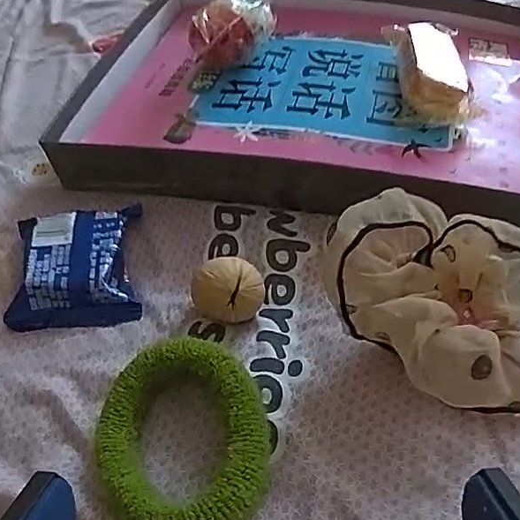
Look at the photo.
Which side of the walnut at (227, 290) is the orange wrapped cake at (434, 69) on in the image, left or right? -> right
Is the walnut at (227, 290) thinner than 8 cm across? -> Yep.
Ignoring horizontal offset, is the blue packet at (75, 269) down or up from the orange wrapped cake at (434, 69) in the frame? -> down
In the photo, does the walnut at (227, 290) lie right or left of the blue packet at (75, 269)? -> right
